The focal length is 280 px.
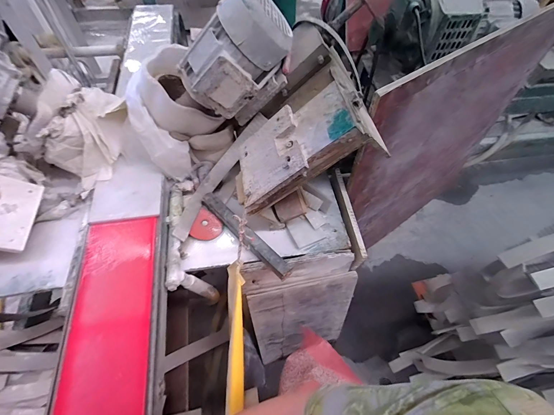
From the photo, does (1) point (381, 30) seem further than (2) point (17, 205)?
Yes

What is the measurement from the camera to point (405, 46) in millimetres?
937

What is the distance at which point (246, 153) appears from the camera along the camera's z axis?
0.631 metres

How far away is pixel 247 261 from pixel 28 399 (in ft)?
2.060

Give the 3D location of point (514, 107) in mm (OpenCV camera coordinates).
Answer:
(1480, -623, 1742)

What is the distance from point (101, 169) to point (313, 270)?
0.596 meters

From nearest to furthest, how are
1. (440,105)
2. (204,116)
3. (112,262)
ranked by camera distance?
(112,262)
(204,116)
(440,105)

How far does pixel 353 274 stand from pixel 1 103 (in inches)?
35.99

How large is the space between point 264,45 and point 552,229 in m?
0.807

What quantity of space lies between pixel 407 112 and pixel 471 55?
8.90 inches

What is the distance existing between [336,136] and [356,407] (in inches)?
14.90

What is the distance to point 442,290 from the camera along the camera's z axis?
0.996 m

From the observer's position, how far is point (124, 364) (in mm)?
490

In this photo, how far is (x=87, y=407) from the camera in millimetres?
447

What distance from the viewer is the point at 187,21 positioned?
5.940 feet

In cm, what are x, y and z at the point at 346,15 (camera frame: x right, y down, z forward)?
(15.0, -41.4, 60.3)

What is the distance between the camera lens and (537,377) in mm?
749

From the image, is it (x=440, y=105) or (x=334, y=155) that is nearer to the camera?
(x=334, y=155)

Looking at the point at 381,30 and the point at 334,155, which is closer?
the point at 334,155

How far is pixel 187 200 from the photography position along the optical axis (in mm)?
746

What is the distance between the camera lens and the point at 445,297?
99.5 cm

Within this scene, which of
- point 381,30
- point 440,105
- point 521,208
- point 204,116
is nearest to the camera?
point 204,116

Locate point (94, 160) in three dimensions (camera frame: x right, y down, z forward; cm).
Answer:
(-44.5, -11.5, 68.1)
